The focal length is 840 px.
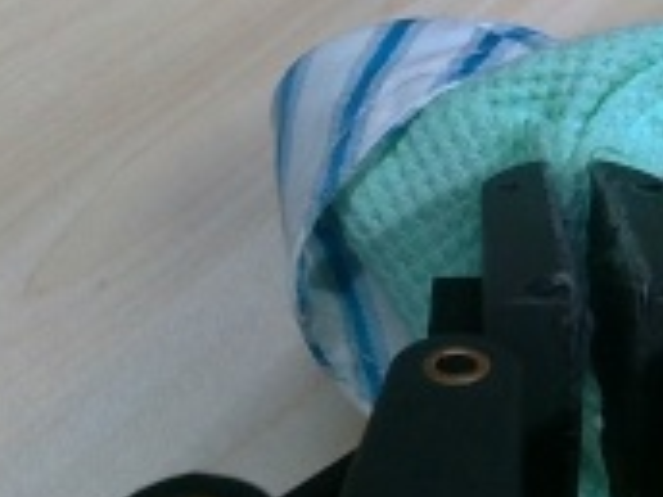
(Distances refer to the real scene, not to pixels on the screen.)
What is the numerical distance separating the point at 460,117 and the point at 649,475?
0.061 m

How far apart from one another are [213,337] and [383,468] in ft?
0.378

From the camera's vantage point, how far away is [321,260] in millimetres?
129

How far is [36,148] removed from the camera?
0.191 metres

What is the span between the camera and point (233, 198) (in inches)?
7.31

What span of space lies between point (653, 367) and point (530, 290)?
14mm

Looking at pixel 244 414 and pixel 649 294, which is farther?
pixel 244 414

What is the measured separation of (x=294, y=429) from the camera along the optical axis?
16.8 centimetres

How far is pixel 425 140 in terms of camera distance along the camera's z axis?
12.2cm

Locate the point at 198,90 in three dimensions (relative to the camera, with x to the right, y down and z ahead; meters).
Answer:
(-0.029, -0.036, 0.195)

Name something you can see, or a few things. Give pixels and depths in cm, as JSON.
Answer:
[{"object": "blue-striped cloth", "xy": [344, 113], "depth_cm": 12.8}]

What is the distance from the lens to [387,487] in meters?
0.061

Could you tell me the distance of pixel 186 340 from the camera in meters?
0.175

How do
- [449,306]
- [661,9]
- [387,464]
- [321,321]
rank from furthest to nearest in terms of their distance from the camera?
[661,9] > [321,321] > [449,306] > [387,464]

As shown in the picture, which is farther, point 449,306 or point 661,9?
point 661,9

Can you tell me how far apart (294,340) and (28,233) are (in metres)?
0.058

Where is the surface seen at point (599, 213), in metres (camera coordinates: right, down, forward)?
(0.032, -0.004, 0.097)

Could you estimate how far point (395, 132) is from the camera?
0.405 feet
